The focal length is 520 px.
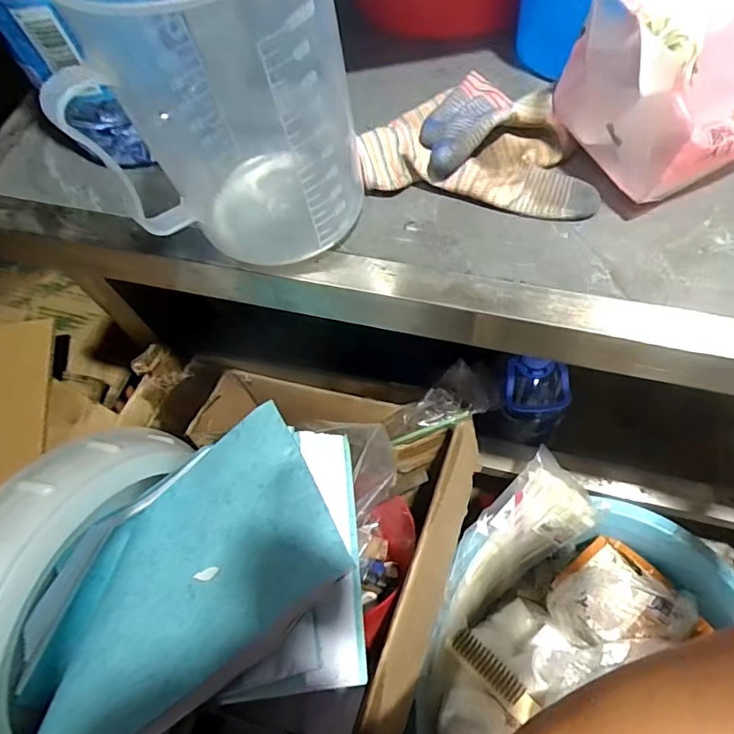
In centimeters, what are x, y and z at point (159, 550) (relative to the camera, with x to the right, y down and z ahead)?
(-17.1, 15.5, 43.8)

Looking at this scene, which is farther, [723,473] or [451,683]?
[723,473]

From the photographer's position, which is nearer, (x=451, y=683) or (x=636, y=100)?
(x=636, y=100)

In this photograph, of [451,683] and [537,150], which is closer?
[537,150]

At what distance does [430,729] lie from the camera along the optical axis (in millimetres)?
444

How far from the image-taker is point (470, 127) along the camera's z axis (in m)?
0.319

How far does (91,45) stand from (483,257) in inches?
8.11

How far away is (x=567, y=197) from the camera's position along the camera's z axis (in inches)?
12.36

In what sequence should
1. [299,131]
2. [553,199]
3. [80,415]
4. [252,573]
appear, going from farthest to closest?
[80,415] > [252,573] > [553,199] > [299,131]

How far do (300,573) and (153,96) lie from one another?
283mm

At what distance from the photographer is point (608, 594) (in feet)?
1.665

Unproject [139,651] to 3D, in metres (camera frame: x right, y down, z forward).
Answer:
(-0.160, 0.203, 0.367)

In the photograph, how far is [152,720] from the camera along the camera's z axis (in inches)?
12.81

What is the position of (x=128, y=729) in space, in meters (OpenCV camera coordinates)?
(-0.152, 0.234, 0.327)

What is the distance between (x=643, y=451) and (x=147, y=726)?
0.613 meters

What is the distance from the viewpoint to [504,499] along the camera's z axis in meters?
0.508

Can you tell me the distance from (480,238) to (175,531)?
342 mm

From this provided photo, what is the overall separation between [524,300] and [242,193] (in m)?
0.187

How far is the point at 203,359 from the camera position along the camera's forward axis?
535 millimetres

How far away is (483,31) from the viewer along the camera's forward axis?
0.416 metres

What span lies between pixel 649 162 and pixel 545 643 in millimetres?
454

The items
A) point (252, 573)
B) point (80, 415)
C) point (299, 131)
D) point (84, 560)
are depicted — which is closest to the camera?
point (299, 131)

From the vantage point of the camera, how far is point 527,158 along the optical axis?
1.072 feet
